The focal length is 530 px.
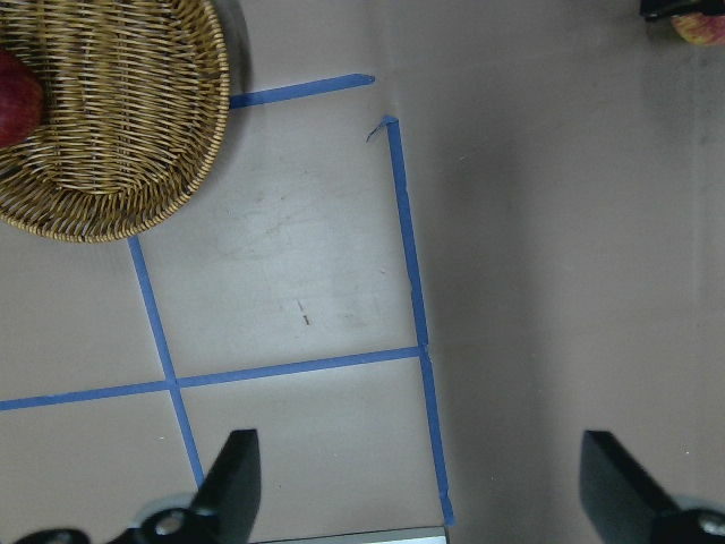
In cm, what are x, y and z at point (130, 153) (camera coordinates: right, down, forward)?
(-19.2, -9.8, 42.9)

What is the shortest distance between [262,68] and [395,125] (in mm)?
114

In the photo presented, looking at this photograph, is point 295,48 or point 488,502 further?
point 488,502

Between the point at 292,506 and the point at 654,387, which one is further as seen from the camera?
the point at 292,506

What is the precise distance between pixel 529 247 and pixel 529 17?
0.179 m

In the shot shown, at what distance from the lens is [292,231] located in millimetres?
447

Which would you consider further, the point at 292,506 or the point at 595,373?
the point at 292,506

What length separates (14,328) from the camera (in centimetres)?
47.7

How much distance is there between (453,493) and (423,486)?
0.030 metres

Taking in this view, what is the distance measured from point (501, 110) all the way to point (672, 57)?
0.441 ft

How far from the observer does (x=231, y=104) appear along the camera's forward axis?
1.377ft

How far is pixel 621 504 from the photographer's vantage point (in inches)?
4.78

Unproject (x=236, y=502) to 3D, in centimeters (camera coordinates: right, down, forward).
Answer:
(-3.1, 5.4, 12.5)

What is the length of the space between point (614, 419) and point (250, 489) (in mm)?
437

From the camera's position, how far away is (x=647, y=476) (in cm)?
12.1

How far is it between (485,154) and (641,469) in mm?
335

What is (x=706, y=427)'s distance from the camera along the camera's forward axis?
0.481m

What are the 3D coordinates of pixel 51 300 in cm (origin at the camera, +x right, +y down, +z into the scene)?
(-28.1, 2.4, 47.0)

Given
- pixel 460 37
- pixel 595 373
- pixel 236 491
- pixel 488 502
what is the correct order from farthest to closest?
pixel 488 502 > pixel 595 373 > pixel 460 37 > pixel 236 491

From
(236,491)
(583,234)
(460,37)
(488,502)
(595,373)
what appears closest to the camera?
(236,491)

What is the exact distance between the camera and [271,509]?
1.708 feet

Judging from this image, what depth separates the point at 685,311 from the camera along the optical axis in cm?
45.3

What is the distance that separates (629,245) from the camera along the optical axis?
1.444ft
